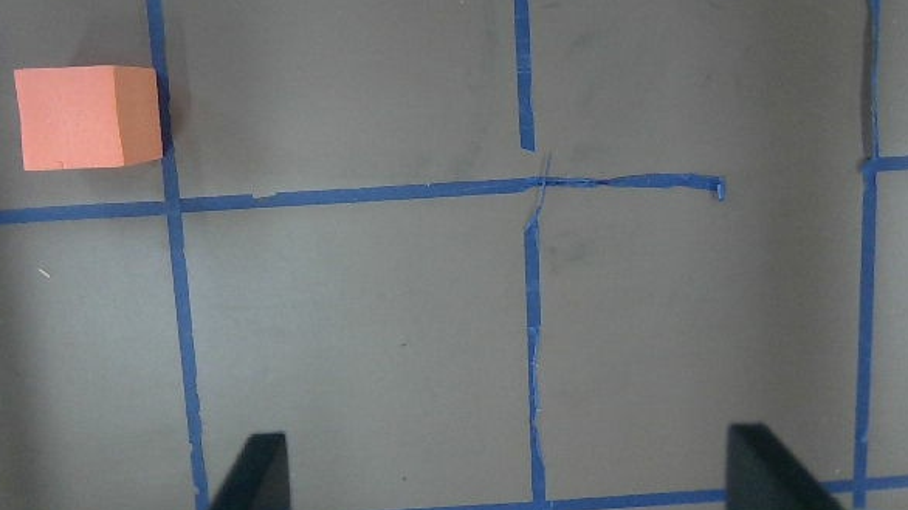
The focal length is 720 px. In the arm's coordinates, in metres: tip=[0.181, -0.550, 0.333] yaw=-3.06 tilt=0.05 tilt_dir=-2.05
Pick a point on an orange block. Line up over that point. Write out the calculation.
Orange block: pixel (85, 115)
Where the gripper would land: (458, 241)
Offset right in the image: about -0.219 m
Offset up in the image: about 0.089 m
Image right, in the arm's axes = (cos(yaw), sin(yaw)) = (cos(-3.06), sin(-3.06)) = (-0.997, -0.082)
Image up, in the arm's axes = (-sin(yaw), cos(yaw)) = (0.082, -0.997)
Move = offset right * image right + offset up * image up = -0.219 * (-0.997, -0.082) + 0.089 * (0.082, -0.997) = (0.226, -0.071) m
Goal = tip + move = (0.181, -0.550) + (0.226, -0.071) = (0.407, -0.621) m
Length of the move = sqrt(0.226^2 + (-0.071)^2) = 0.237 m
Lined up to begin with (within 0.02 m)? 0.237 >= 0.02, so no
